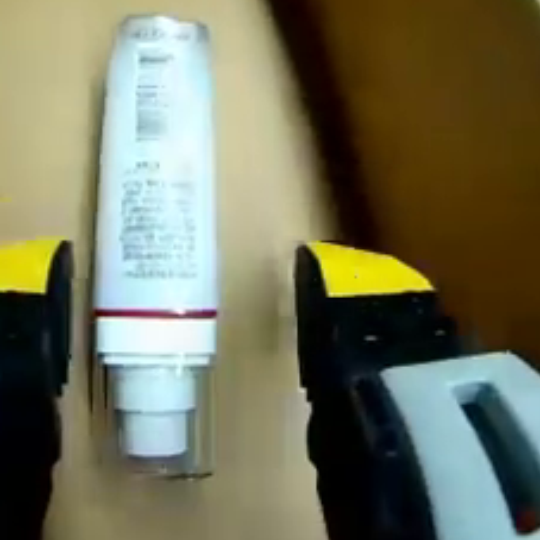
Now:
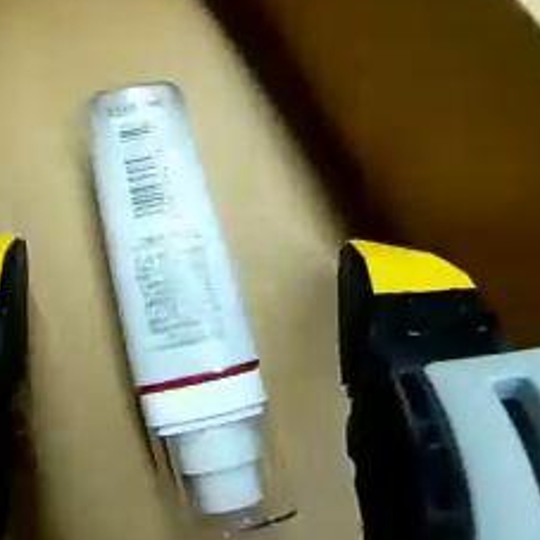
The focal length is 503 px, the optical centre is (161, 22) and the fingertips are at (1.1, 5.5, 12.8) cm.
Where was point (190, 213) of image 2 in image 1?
[188, 148]
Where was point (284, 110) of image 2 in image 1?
[299, 71]
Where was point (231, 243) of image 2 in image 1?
[220, 187]
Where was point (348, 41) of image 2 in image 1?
[379, 22]
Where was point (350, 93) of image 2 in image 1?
[366, 70]
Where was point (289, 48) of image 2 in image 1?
[318, 15]
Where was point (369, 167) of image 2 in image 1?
[368, 143]
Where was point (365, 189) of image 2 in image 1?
[359, 162]
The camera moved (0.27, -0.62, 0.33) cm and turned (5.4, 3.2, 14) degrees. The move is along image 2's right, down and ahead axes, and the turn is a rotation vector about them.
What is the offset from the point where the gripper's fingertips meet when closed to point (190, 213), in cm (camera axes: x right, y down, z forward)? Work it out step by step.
In image 1: (188, 148)
Lens distortion: too large to triangulate
Estimated depth: about 11.1 cm
Right of the camera: about 0.7 cm
Down from the camera: about 4.4 cm
From the fingertips = (right, down, depth) - fingertips = (0.7, 4.4, 11.1) - (1.1, 5.5, 12.8) = (-0.4, -1.1, -1.7) cm
Between the fingers? maybe
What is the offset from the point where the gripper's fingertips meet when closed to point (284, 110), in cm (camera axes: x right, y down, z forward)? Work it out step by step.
In image 1: (299, 71)
Lens distortion: too large to triangulate
Estimated depth: about 16.7 cm
Right of the camera = (x - centre x) * depth / focal length = (284 - 161) * 16.7 / 503 = 4.1 cm
Down from the camera = (y - centre y) * depth / focal length = (110 - 22) * 16.7 / 503 = 2.9 cm
From the fingertips = (right, down, depth) - fingertips = (4.1, 2.9, 16.7) - (1.1, 5.5, 12.8) = (3.0, -2.6, 3.9) cm
Between the fingers? no
